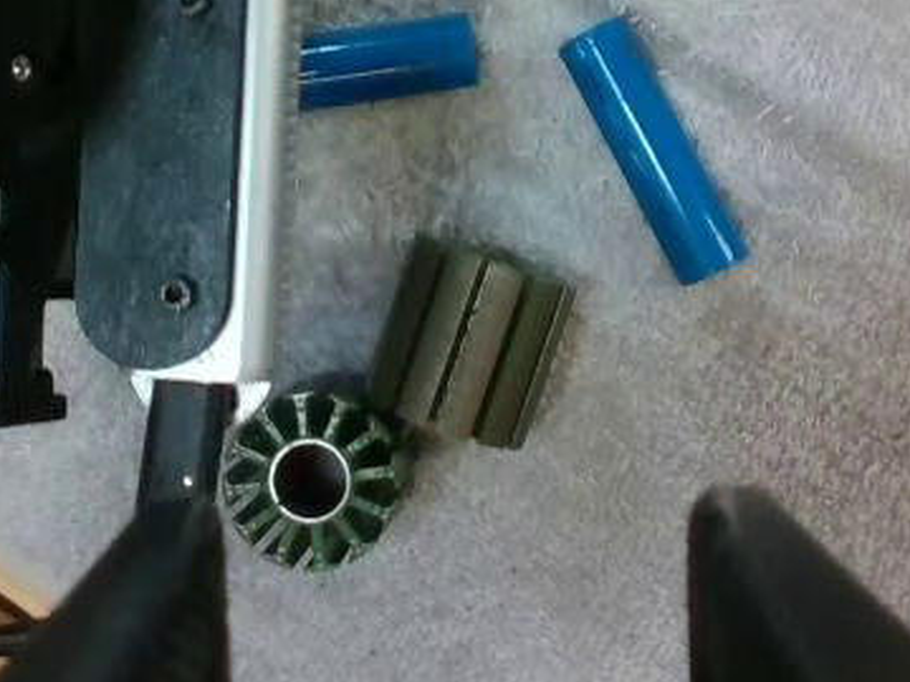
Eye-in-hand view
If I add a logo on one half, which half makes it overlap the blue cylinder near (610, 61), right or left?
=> right
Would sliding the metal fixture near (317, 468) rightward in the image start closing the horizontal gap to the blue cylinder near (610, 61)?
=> yes
